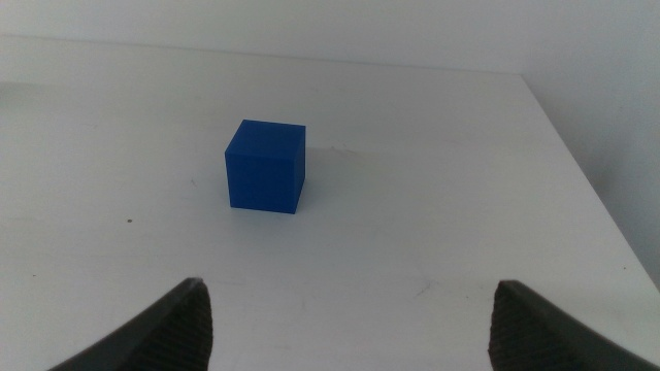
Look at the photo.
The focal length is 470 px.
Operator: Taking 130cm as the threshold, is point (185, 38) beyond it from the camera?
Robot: No
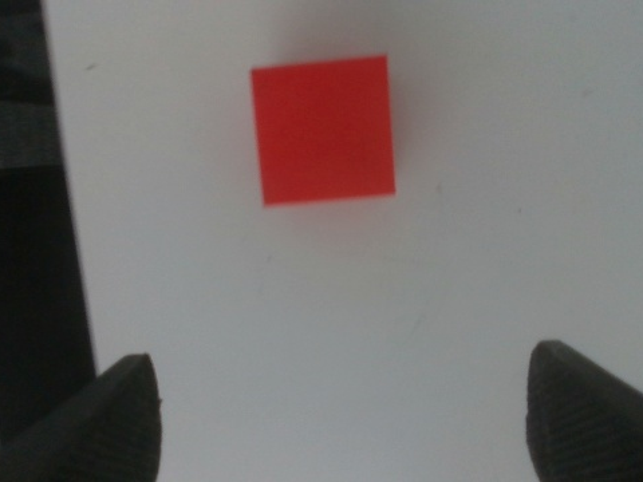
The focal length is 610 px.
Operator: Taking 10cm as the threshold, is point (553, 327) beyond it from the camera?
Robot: Yes
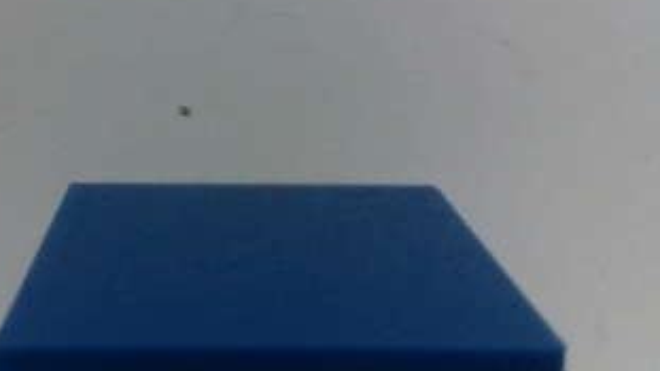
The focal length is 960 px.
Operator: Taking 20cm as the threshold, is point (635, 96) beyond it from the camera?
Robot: Yes
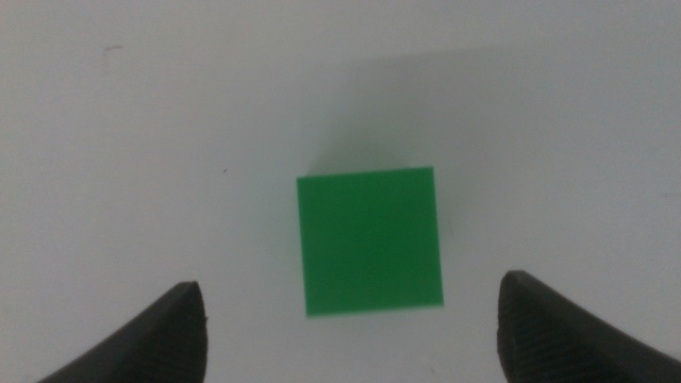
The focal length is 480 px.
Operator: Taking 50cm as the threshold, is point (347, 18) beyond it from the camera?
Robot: No
